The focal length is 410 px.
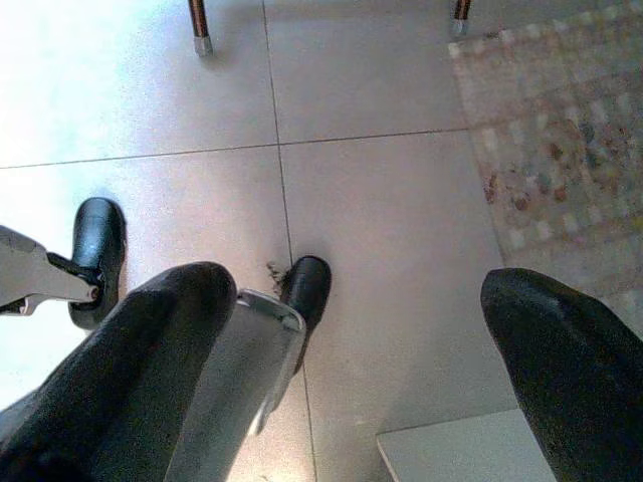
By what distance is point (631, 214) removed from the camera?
74.0cm

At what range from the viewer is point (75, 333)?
623 millimetres

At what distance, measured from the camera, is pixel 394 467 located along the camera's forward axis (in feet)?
1.990

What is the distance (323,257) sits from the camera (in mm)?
669

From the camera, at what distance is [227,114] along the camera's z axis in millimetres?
647

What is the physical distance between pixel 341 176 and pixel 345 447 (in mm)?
461

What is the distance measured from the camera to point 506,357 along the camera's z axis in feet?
0.303

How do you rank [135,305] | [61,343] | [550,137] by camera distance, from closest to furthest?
[135,305]
[61,343]
[550,137]

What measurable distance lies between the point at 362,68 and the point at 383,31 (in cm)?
7.3

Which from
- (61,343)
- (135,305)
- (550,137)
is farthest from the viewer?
(550,137)

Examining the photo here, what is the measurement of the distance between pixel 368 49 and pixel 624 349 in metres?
0.694

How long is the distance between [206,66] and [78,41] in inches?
7.78

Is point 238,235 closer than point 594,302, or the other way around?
point 594,302

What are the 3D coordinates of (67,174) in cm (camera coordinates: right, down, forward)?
(-39.5, -10.2, 62.5)

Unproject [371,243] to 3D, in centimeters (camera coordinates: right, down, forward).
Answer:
(8.3, 0.7, 68.0)

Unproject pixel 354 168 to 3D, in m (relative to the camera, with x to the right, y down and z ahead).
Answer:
(0.054, -0.119, 0.676)

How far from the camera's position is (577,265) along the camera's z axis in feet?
2.406

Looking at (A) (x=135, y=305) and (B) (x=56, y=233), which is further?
(B) (x=56, y=233)

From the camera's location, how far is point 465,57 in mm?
697

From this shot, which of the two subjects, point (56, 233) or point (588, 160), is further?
point (588, 160)

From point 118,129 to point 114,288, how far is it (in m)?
0.249

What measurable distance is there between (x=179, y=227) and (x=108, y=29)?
0.329 m

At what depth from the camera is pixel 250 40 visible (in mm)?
647
